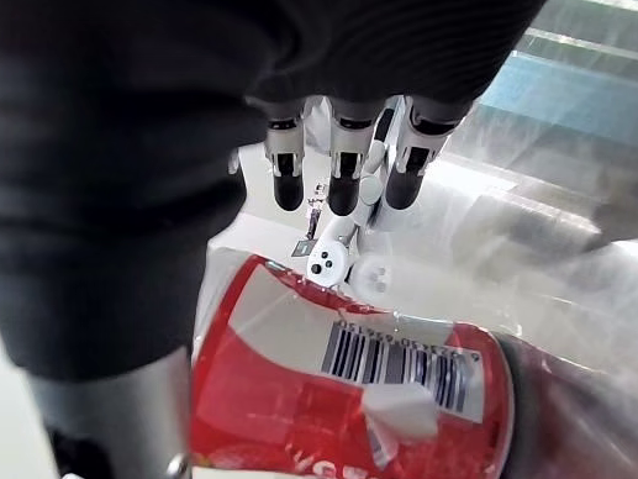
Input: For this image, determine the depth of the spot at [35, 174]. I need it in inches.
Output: 1.8 in
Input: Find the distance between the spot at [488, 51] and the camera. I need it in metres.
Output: 0.086 m
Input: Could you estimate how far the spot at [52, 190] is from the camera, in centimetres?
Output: 4.6 cm
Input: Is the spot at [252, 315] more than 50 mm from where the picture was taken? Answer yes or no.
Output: Yes
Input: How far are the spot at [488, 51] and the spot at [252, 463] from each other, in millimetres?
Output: 116 mm
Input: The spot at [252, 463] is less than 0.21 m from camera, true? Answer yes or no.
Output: Yes
